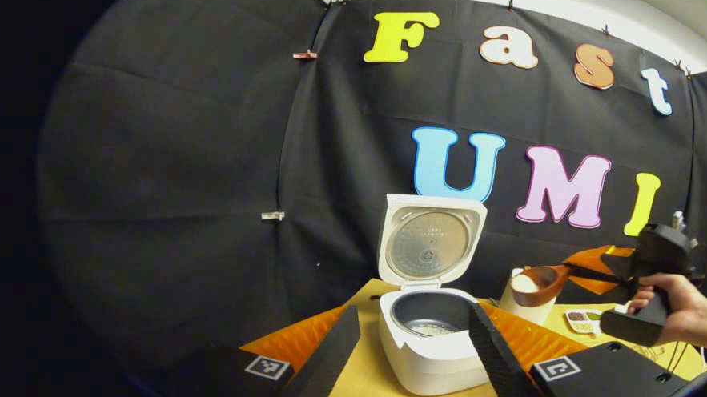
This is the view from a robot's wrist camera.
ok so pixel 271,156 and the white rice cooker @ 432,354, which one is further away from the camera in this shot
It would be pixel 271,156.

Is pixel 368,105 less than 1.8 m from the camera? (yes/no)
Yes

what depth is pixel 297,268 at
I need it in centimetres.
Somewhere near 103.1 cm.

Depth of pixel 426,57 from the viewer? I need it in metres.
Roughly 0.813 m.

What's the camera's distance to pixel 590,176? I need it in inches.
23.9 in or so.

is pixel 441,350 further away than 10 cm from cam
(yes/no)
Yes

